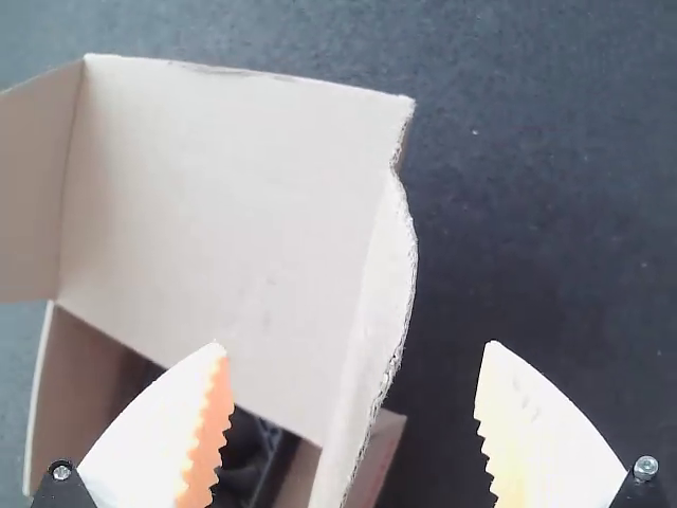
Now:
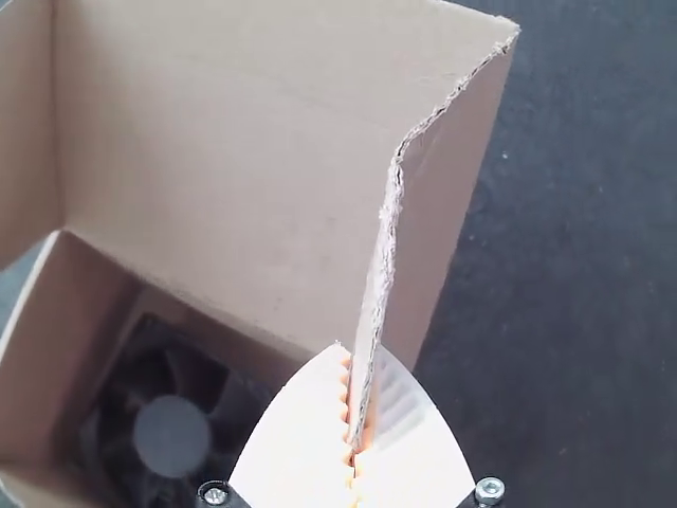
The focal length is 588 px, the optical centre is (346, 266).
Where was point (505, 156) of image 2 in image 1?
[475, 132]
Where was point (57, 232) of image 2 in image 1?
[52, 303]
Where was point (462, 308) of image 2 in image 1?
[439, 308]
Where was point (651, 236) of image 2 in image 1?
[644, 205]
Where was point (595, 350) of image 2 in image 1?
[581, 342]
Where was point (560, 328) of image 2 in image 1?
[542, 321]
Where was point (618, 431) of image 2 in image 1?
[608, 425]
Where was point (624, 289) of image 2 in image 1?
[614, 271]
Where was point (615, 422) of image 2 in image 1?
[604, 416]
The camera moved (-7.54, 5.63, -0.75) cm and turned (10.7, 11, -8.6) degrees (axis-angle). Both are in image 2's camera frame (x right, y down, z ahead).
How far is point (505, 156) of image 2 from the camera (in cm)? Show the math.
In image 1: (475, 132)
Lens distortion: too large to triangulate
Estimated depth ~ 31.6 cm
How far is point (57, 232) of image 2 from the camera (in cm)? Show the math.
In image 1: (52, 303)
Lens distortion: too large to triangulate
Estimated depth ~ 23.7 cm
